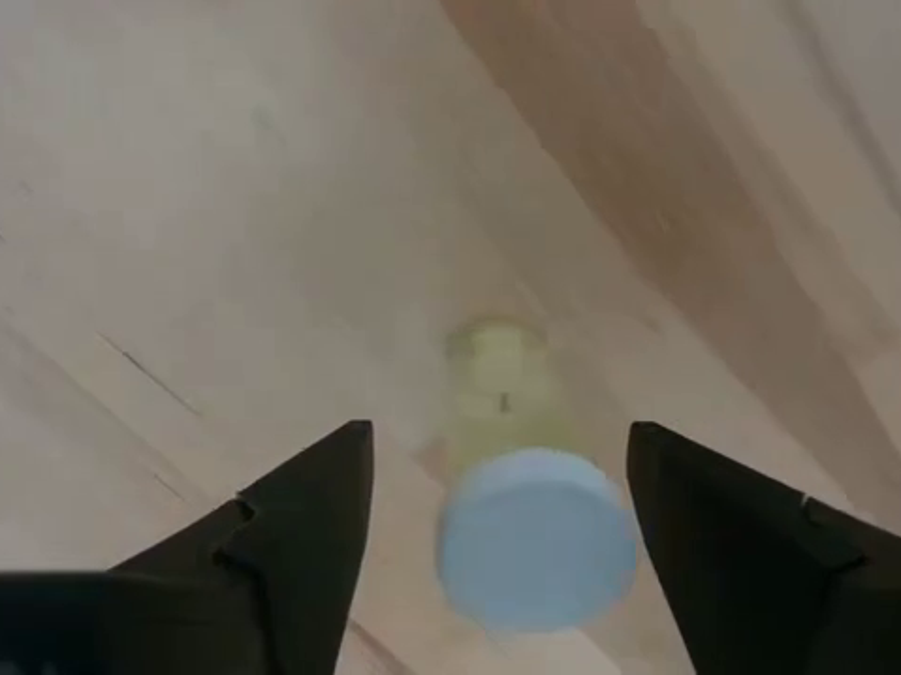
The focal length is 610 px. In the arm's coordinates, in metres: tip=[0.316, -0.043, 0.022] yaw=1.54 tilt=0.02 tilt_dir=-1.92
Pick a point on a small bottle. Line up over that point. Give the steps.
Small bottle: at (537, 533)
Where the gripper would land: (509, 442)
Error right in the image: about 0.001 m
Error up in the image: about 0.006 m (measured parallel to the ground, though from here the point appears below the landing spot)
Image right, in the arm's axes = (cos(yaw), sin(yaw)) = (cos(1.54), sin(1.54)) = (0.031, 1.000)
Image up, in the arm's axes = (-sin(yaw), cos(yaw)) = (-1.000, 0.031)
Move = error right * image right + error up * image up = 0.001 * (0.031, 1.000) + 0.006 * (-1.000, 0.031) = (-0.006, 0.001) m
Goal = tip + move = (0.316, -0.043) + (-0.006, 0.001) = (0.310, -0.042) m
Length of the move = sqrt((-0.006)^2 + 0.001^2) = 0.006 m
Lined up before the move (within 0.02 m)? 0.006 < 0.02, so yes
